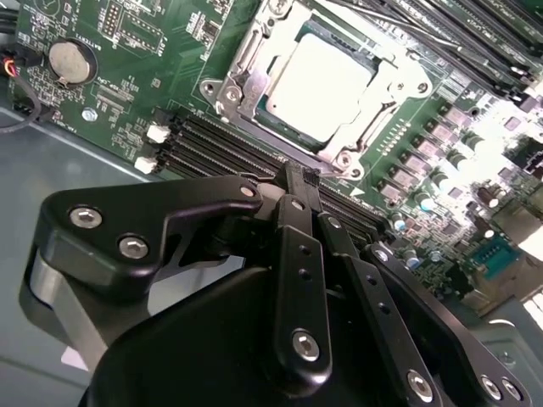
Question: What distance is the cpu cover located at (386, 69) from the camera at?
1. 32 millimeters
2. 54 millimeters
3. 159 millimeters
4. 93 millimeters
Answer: 3

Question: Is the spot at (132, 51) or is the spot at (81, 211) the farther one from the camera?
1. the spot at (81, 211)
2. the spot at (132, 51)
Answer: 2

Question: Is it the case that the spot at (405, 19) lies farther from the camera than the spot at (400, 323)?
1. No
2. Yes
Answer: 2

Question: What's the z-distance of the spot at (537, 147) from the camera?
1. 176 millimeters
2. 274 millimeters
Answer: 1

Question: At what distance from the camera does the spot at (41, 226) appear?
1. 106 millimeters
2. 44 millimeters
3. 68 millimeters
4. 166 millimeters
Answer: 3

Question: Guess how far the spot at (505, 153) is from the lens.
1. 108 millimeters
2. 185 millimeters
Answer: 2

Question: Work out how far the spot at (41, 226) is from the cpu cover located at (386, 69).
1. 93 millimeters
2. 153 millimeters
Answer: 2

